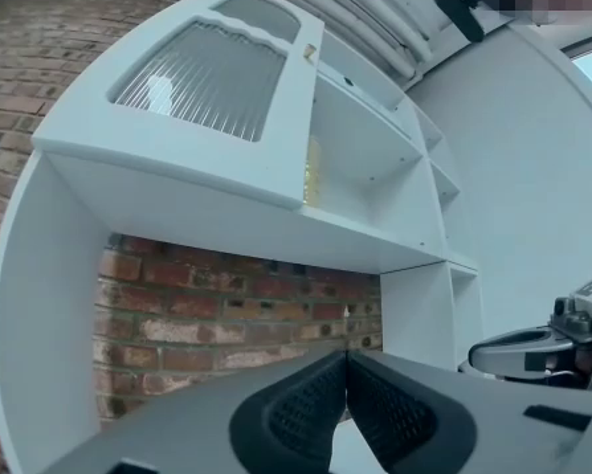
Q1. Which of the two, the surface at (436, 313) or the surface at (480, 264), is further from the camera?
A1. Of the surface at (436, 313) and the surface at (480, 264), the more distant from the viewpoint is the surface at (480, 264).

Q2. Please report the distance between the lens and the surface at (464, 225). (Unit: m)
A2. Seen from the camera, the surface at (464, 225) lies at a depth of 0.600 m.

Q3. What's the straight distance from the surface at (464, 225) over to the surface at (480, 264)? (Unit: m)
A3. The direct distance between the surface at (464, 225) and the surface at (480, 264) works out to 0.170 m.

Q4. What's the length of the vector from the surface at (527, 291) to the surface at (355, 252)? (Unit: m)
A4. The estimated distance from the surface at (355, 252) to the surface at (527, 291) is 0.688 m.

